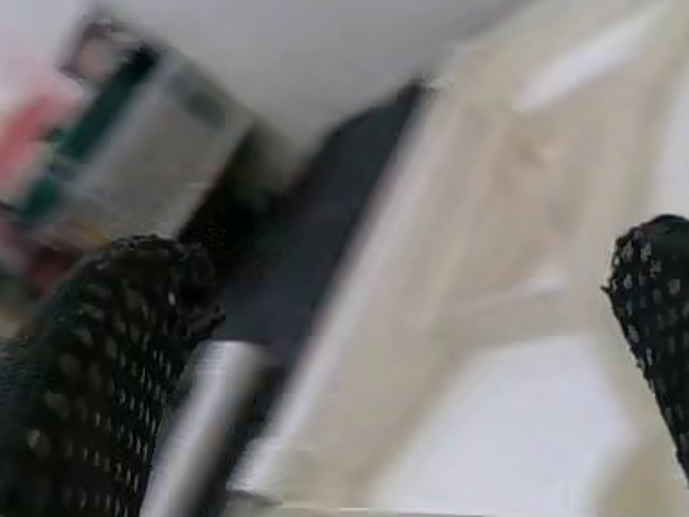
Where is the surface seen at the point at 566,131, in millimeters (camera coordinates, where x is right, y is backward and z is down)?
(137, -444, -79)

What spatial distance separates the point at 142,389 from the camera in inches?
3.05

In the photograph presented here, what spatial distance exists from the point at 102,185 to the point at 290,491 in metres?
0.68

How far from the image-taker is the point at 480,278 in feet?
1.41

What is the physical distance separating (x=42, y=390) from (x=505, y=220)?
408mm

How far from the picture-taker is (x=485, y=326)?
39.6cm

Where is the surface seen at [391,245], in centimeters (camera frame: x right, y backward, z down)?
(3.4, -53.3, -1.0)

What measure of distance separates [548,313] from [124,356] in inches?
12.43

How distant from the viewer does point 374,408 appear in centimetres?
42.8

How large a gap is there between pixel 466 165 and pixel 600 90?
0.15 metres

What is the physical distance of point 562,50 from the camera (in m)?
0.54

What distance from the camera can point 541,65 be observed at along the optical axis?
0.56 meters

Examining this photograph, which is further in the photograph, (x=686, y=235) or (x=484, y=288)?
(x=484, y=288)

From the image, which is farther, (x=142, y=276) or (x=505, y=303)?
(x=505, y=303)

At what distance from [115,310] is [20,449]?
1.9 centimetres

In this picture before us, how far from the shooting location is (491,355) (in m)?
0.38

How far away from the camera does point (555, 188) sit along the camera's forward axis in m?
0.42

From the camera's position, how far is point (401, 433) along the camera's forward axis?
0.40 m

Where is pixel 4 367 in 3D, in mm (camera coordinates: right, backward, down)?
(-32, -68, 10)

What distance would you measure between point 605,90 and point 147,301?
0.40 m

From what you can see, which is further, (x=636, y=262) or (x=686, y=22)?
(x=686, y=22)
